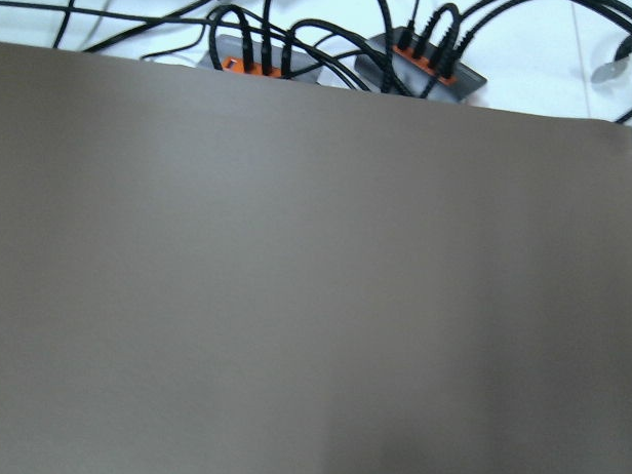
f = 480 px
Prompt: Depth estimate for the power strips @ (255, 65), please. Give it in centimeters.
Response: 31.9 cm

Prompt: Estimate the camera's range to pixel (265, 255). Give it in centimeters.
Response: 24.9 cm

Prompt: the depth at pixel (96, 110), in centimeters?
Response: 28.6 cm

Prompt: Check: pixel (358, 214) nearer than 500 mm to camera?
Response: yes

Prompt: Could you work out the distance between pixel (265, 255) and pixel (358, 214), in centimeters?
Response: 5.6 cm

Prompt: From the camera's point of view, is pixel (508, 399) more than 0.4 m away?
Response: no

